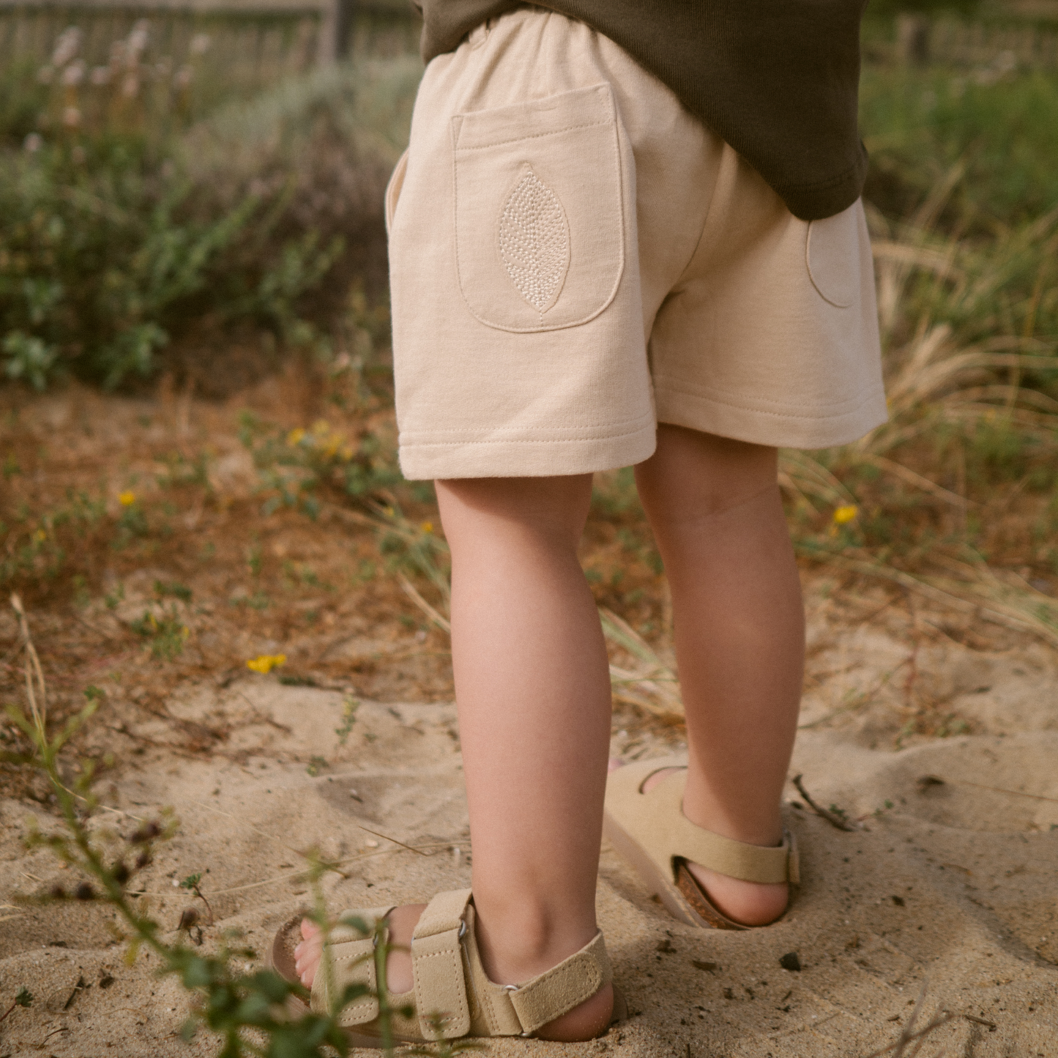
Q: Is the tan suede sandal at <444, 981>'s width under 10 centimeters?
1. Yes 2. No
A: 1
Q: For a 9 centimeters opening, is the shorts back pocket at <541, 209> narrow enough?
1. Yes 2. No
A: 1
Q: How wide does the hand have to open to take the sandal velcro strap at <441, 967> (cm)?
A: 2.1 centimeters
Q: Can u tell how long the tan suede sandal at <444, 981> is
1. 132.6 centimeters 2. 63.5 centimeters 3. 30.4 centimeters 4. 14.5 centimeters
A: 4
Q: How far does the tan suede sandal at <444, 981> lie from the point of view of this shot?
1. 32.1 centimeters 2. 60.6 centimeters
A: 2
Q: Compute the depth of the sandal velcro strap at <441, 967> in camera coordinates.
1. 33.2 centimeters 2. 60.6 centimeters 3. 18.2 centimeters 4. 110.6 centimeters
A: 2
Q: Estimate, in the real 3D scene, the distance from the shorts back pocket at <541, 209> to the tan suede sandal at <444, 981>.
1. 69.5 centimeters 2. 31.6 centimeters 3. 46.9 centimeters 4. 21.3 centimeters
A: 2
